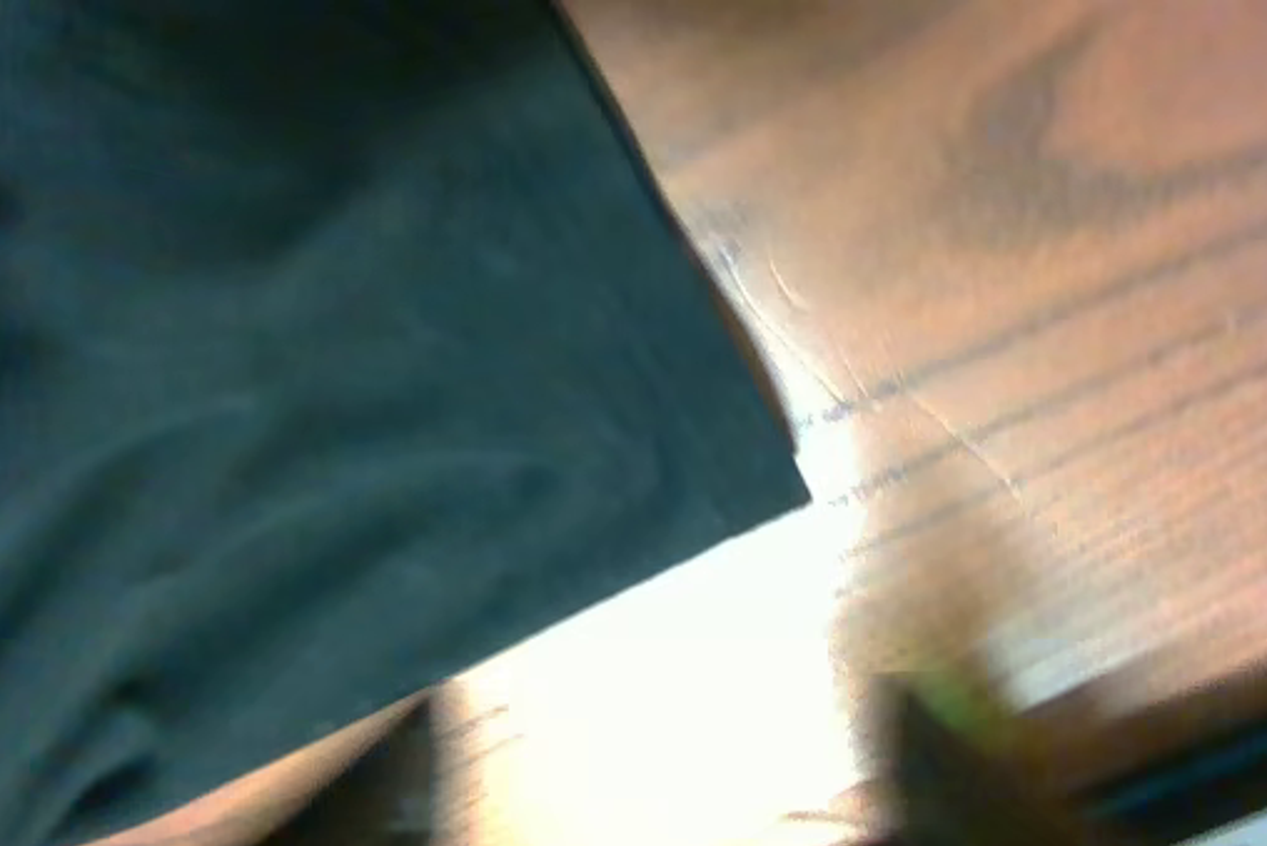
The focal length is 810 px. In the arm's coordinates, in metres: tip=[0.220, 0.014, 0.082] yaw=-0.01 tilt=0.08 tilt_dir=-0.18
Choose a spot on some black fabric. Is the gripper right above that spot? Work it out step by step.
Black fabric: pixel (315, 408)
Spot straight below the gripper: (630, 414)
Gap right in the image ≈ -0.069 m
Gap up in the image ≈ 0.003 m
Image right, in the arm's axes = (cos(yaw), sin(yaw)) = (cos(-0.01), sin(-0.01)) = (1.000, -0.010)
Image up, in the arm's axes = (-sin(yaw), cos(yaw)) = (0.010, 1.000)
Move = gap right × image right + gap up × image up = -0.069 × (1.000, -0.010) + 0.003 × (0.010, 1.000) = (-0.069, 0.004) m
New position = tip + move = (0.220, 0.014) + (-0.069, 0.004) = (0.151, 0.018) m
Distance to move = √((-0.069)² + 0.004²) = 0.069 m
Lined up (within 0.02 m)? 0.069 ≥ 0.02, so no
